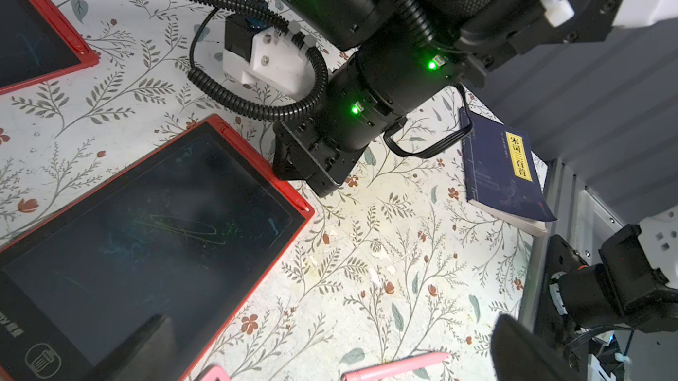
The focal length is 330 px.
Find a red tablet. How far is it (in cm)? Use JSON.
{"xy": [169, 244], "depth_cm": 26.1}
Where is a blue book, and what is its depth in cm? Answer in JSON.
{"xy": [503, 185], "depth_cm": 49.4}
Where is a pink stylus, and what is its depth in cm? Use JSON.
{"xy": [383, 371], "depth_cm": 28.6}
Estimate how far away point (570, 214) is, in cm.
56.6
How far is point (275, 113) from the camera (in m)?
0.21
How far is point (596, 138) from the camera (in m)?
0.60
